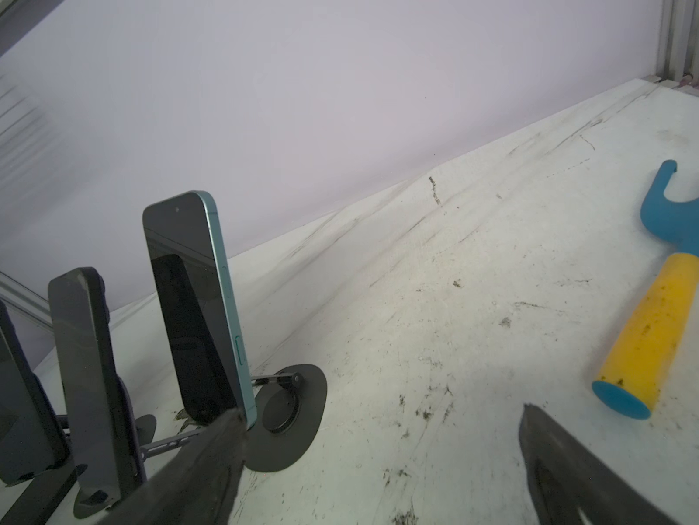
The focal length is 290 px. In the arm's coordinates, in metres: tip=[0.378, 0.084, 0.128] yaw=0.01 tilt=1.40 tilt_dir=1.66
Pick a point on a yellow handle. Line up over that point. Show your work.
Yellow handle: pixel (628, 381)
Where the gripper would land: (468, 523)
Error right in the picture: about 0.097 m
Error up in the picture: about 0.038 m
Picture right, in the arm's axes = (cos(yaw), sin(yaw)) = (cos(0.01), sin(0.01)) = (1.000, 0.010)
Picture up, in the arm's axes = (-sin(yaw), cos(yaw)) = (-0.010, 1.000)
Move = error right * picture right + error up * picture up = 0.097 * (1.000, 0.010) + 0.038 * (-0.010, 1.000) = (0.097, 0.039) m
Target = tip + move = (0.378, 0.084) + (0.097, 0.039) = (0.475, 0.123) m
Length of the move = sqrt(0.097^2 + 0.039^2) = 0.105 m
Lined up to begin with (within 0.02 m)? 0.105 >= 0.02, so no
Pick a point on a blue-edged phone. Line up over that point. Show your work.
Blue-edged phone: pixel (183, 234)
Where the gripper would land: (468, 523)
Error right in the picture: about -0.115 m
Error up in the picture: about 0.111 m
Picture right, in the arm's axes = (cos(yaw), sin(yaw)) = (cos(0.01), sin(0.01)) = (1.000, 0.010)
Picture up, in the arm's axes = (-sin(yaw), cos(yaw)) = (-0.010, 1.000)
Move = error right * picture right + error up * picture up = -0.115 * (1.000, 0.010) + 0.111 * (-0.010, 1.000) = (-0.116, 0.110) m
Target = tip + move = (0.378, 0.084) + (-0.116, 0.110) = (0.262, 0.194) m
Length of the move = sqrt((-0.116)^2 + 0.110^2) = 0.160 m
Lined up to begin with (within 0.02 m)? 0.160 >= 0.02, so no
